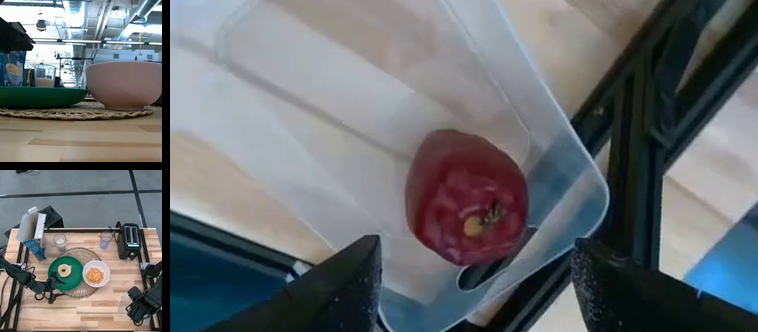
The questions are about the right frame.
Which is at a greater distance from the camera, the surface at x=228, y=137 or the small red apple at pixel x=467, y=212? surface at x=228, y=137
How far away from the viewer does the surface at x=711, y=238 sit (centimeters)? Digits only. 36.5
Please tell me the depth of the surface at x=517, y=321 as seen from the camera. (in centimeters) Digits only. 32.1
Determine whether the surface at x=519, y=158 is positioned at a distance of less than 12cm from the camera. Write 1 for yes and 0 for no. 0
